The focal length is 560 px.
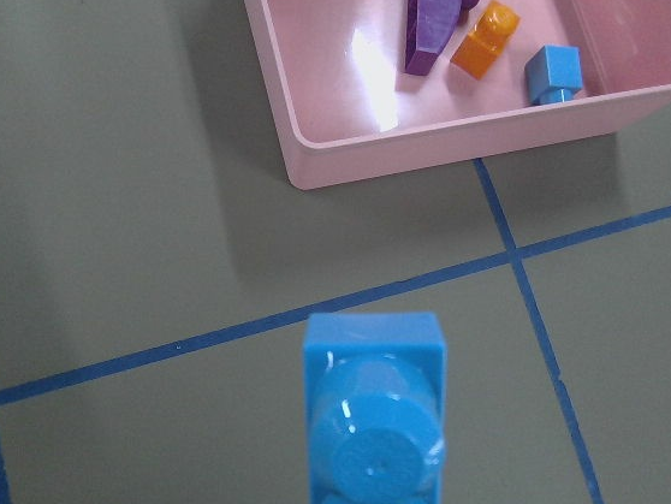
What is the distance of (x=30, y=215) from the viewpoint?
15.69 inches

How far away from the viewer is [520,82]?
0.495 metres

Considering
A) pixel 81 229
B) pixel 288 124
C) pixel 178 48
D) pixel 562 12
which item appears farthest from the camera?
pixel 562 12

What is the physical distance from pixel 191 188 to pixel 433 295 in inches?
7.97

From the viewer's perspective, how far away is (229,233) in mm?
420

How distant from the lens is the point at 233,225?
1.383 ft

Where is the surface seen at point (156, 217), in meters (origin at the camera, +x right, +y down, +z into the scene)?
(-0.132, -0.026, 0.413)

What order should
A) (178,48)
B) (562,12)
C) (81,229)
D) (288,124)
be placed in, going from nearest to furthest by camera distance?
(288,124) → (81,229) → (178,48) → (562,12)

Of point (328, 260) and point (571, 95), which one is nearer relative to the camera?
point (328, 260)

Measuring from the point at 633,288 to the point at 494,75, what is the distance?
0.216m

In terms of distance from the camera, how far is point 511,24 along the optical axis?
1.484 ft

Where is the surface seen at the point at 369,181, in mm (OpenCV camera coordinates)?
(27, -57, 450)

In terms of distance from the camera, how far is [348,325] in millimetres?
152

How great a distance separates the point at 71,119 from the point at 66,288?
0.419 ft

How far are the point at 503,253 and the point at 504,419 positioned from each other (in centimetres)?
13.0

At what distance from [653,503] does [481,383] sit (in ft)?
0.540

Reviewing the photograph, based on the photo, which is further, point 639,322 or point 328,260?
point 639,322

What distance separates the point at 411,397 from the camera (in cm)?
12.9

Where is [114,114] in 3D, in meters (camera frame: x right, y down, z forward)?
(-0.167, -0.104, 0.426)

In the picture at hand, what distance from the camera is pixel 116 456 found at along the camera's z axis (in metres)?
0.371

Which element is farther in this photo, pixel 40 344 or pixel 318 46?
pixel 318 46

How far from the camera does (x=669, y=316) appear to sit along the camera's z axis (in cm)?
46.7

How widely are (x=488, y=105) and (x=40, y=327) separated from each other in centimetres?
39.2
